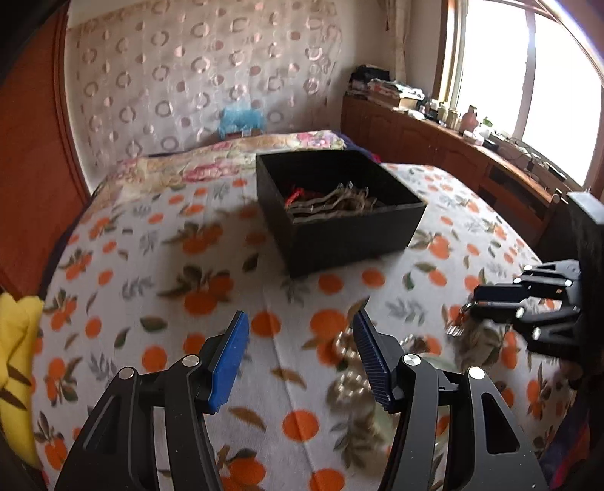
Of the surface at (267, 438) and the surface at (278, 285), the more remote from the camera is the surface at (278, 285).
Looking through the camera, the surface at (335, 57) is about 149 cm away.
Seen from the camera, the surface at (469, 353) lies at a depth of 14 cm.
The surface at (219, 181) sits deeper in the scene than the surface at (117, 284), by 13 cm.
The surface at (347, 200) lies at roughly 22 cm from the camera.
